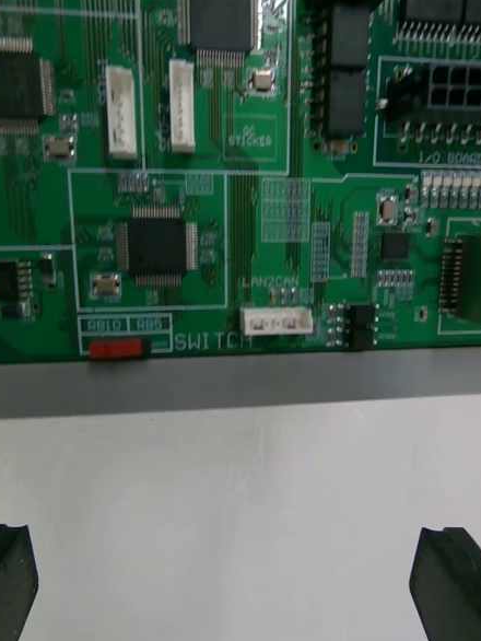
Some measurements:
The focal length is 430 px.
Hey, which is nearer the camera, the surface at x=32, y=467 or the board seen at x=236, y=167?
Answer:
The nearer one is the board seen at x=236, y=167.
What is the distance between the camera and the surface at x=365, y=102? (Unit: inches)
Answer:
About 2.9 in from the camera.
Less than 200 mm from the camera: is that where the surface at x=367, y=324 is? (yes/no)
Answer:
yes
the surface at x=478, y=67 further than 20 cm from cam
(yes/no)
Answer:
no
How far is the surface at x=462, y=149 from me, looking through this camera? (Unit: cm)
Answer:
Roughly 8.0 cm.
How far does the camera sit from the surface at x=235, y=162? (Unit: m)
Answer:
The depth is 0.075 m.
